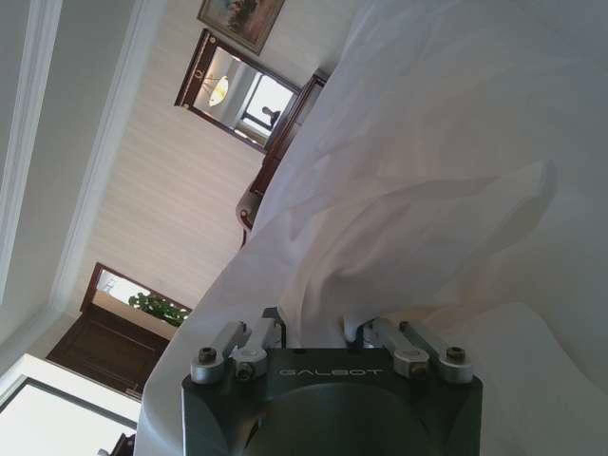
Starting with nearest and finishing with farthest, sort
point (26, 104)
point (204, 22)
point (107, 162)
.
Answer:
point (26, 104) → point (204, 22) → point (107, 162)

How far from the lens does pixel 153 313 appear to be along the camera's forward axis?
524.5cm

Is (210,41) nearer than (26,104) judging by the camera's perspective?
No

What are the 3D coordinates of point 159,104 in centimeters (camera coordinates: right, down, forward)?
(-135.2, -120.6, 356.1)

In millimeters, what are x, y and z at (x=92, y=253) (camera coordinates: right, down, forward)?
(-2507, 278, 4475)

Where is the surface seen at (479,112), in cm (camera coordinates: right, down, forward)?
(18.1, -11.9, 37.3)

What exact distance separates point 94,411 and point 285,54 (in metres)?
5.154

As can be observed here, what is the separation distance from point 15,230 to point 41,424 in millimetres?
2928

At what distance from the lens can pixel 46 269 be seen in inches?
165.35

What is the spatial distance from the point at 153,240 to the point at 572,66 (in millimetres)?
4413

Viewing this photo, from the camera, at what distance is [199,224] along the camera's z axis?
414.4 cm

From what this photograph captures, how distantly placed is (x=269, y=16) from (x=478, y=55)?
313.2cm

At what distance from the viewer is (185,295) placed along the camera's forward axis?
15.253ft

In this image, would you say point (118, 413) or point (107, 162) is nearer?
point (107, 162)

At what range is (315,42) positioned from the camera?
3.175 m

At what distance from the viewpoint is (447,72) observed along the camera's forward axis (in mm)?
463

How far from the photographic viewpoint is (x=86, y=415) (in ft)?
16.285

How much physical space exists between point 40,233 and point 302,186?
3993 millimetres

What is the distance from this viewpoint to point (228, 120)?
3523 mm

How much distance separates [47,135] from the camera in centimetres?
291.2

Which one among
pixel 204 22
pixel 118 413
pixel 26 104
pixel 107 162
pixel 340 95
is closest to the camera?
pixel 340 95

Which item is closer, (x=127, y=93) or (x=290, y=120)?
(x=290, y=120)

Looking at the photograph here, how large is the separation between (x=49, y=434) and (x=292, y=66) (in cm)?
521.4
